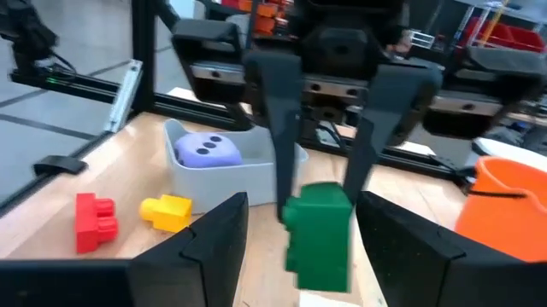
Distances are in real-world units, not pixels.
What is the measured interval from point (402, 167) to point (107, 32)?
13.050 ft

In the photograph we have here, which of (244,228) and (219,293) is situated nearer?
(219,293)

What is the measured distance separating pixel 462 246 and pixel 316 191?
0.196ft

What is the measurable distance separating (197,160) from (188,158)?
1.3 centimetres

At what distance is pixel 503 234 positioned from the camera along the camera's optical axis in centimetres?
36.6

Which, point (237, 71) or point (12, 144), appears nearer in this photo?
point (237, 71)

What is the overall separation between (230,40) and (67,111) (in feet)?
8.100

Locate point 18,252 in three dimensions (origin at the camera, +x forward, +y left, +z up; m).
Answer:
(0.275, 0.258, -0.099)

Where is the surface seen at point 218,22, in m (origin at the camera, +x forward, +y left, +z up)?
(0.148, 0.030, 0.072)

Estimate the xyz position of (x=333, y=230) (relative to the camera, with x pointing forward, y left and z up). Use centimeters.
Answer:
(9.6, -2.1, -2.7)

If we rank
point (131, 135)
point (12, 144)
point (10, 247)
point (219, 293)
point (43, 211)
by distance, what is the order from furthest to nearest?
point (12, 144)
point (131, 135)
point (43, 211)
point (10, 247)
point (219, 293)

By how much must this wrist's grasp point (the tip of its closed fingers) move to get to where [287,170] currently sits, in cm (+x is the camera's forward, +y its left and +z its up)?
(1.7, 0.5, 1.1)

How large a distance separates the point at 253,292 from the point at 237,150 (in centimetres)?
18.2

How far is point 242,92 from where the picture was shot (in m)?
0.188

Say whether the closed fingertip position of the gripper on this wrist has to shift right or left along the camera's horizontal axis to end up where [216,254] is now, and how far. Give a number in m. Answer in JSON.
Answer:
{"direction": "left", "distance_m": 0.025}

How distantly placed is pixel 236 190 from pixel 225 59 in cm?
23.9

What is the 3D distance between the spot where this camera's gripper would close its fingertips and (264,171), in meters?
0.269

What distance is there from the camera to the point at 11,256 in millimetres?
271

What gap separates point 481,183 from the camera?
15.18 inches

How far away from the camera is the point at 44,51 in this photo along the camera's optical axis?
22.44 inches

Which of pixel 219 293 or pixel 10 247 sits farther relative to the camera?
pixel 10 247

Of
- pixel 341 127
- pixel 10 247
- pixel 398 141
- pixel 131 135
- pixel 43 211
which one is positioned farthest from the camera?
pixel 341 127

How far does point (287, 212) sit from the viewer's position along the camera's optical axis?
0.328 ft

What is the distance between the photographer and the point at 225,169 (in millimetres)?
346

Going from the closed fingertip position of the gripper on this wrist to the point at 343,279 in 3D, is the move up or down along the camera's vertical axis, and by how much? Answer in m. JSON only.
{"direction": "down", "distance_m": 0.026}

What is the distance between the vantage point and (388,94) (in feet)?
0.419

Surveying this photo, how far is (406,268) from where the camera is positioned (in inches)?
2.82
